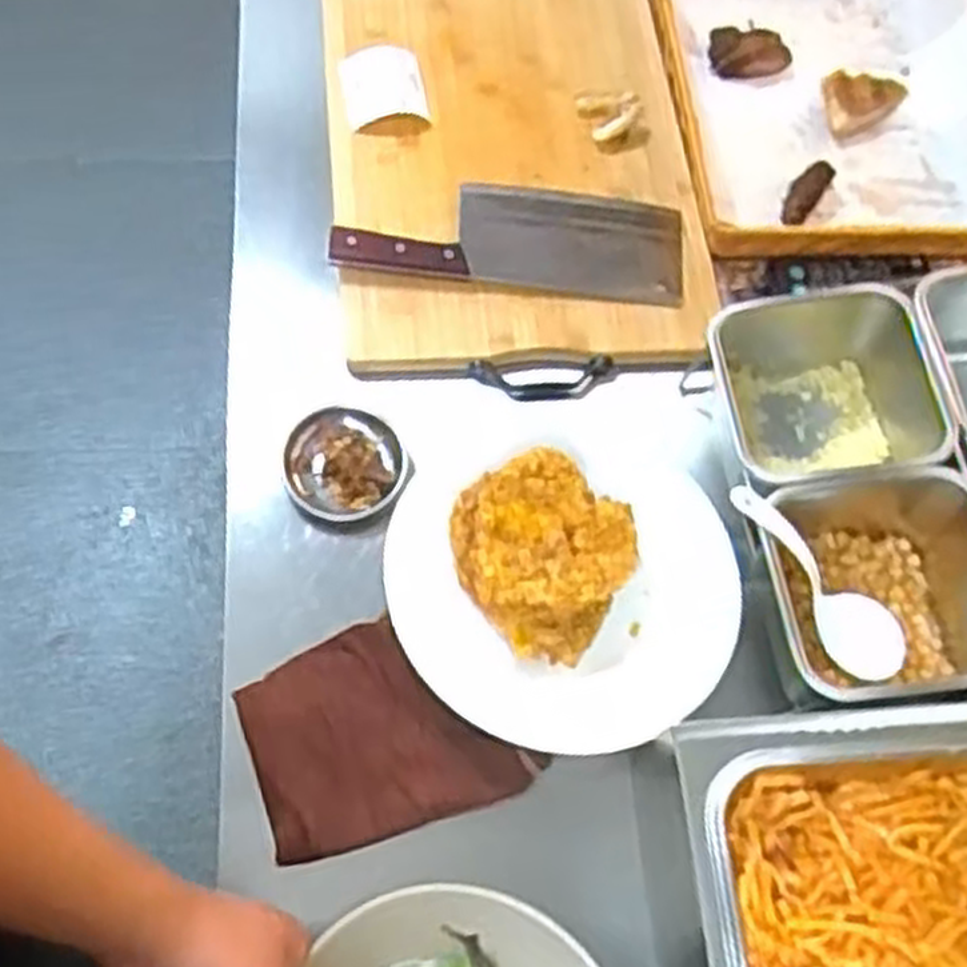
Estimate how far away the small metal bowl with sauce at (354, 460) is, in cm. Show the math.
Edges: (283, 467), (410, 467)
Actual size across the line of sight: about 9.6 cm
Size in pixels = 410 - 283 = 127 px
Focal length: about 1060 px
Distance = focal length * actual size / size in pixels = 1060 * 9.6 / 127 = 80.1 cm
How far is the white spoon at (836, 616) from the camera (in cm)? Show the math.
Edges: (729, 496), (902, 669)
Actual size across the line of sight: about 15.7 cm
Size in pixels = sqrt((902 - 729)^2 + (669 - 496)^2) = 245 px
Distance = focal length * actual size / size in pixels = 1060 * 15.7 / 245 = 67.9 cm
